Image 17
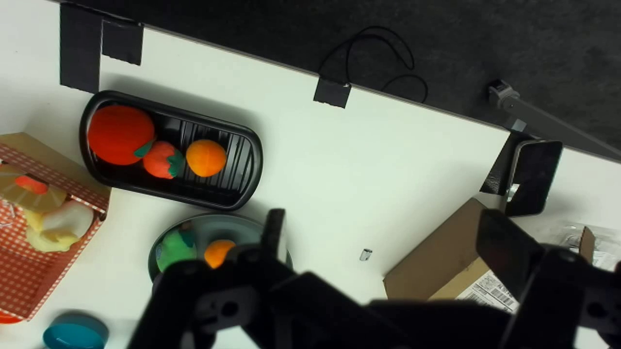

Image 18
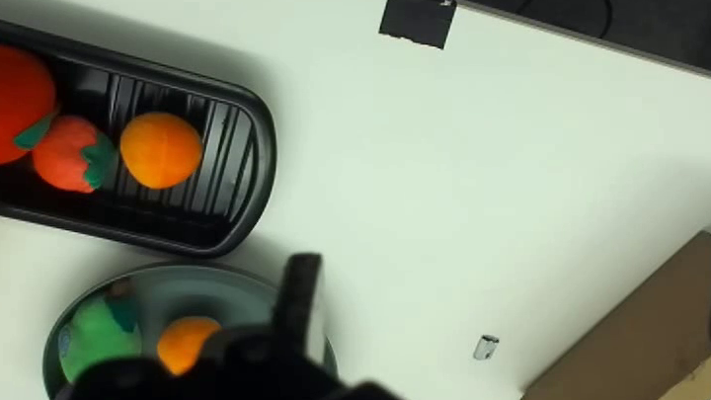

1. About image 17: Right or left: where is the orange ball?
Left
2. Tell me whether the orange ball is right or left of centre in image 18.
Left
